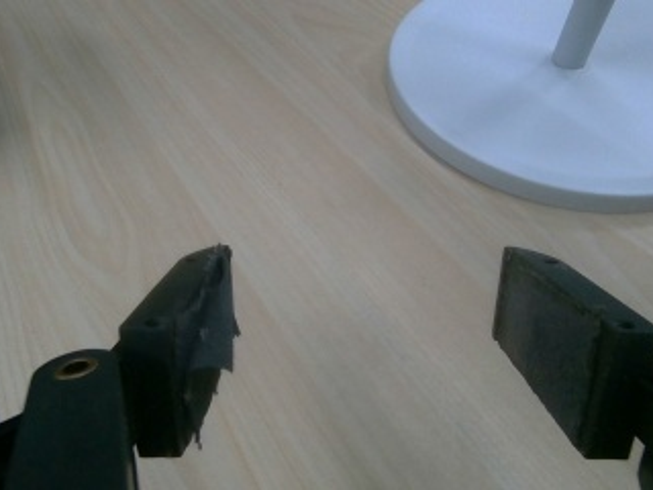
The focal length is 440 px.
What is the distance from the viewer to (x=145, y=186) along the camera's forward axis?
0.231 meters

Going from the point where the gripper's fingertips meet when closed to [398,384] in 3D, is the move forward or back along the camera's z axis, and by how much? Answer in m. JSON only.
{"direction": "forward", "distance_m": 0.055}

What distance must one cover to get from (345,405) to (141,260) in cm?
11.5

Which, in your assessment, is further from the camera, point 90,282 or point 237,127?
point 237,127

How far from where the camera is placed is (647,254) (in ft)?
0.640

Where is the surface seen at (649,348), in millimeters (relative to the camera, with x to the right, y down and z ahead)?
(49, 16, 67)

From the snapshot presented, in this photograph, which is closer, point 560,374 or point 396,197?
point 560,374

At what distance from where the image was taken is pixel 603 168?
0.211 meters

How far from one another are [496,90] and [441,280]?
0.396 ft

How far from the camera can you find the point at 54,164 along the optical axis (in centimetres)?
24.4

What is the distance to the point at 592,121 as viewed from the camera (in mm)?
228

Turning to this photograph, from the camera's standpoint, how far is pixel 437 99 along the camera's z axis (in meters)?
0.240

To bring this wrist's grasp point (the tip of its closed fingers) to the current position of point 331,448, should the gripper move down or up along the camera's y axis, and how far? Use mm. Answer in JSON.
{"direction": "down", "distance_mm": 63}

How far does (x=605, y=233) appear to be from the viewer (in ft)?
0.663

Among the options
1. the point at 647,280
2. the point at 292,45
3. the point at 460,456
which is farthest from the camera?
the point at 292,45

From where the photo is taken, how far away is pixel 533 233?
0.668 feet

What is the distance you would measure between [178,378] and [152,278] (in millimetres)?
142

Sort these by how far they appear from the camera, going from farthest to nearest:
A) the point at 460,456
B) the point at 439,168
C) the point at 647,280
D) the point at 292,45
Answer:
the point at 292,45 > the point at 439,168 > the point at 647,280 > the point at 460,456

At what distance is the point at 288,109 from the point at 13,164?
158 mm

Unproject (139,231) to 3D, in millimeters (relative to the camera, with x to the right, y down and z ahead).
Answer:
(-91, -6, 215)

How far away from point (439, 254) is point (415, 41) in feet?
0.477

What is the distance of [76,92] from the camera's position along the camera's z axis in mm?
280

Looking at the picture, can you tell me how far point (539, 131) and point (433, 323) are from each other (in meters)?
0.119

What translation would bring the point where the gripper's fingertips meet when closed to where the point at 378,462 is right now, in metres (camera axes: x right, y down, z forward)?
(0.010, 0.067, 0.040)

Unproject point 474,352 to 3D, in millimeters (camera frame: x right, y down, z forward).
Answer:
(58, 42, 174)

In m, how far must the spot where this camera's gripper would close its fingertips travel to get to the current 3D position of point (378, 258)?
0.089

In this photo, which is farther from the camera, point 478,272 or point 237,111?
point 237,111
